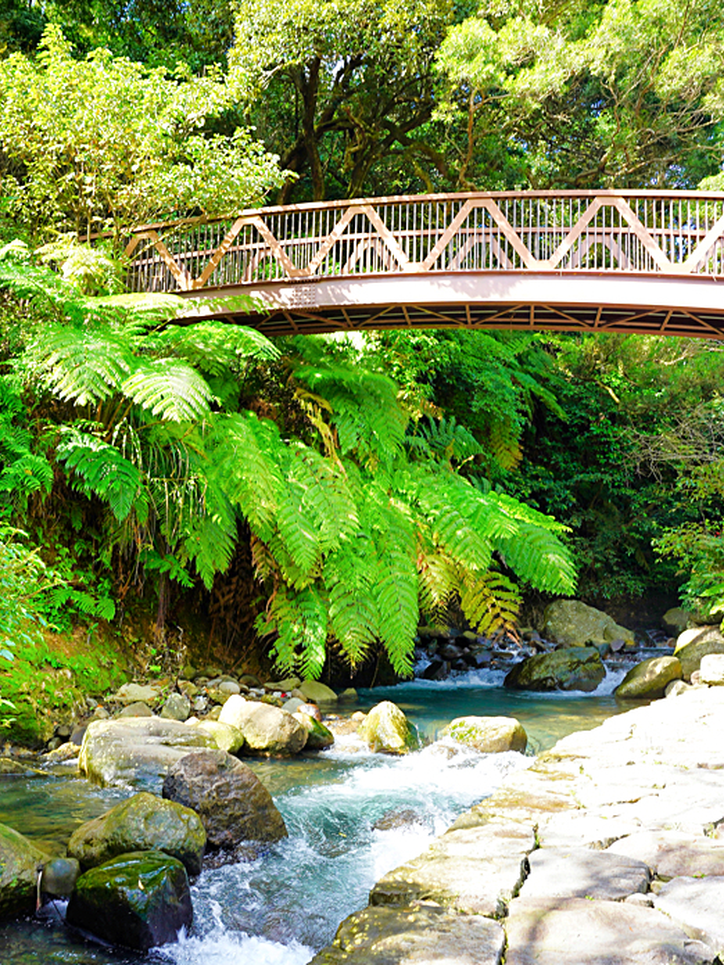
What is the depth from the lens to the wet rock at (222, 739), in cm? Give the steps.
Opposite edges: (197, 722), (242, 745)
Actual span parallel to the image plane ~ 37.2 cm
Span in the image = sqrt((242 - 197)**2 + (745 - 722)**2) = 51 px
Focal length ~ 800 px
Depth = focal length * actual span / span in the image = 800 * 37.2 / 51 = 583.5 cm
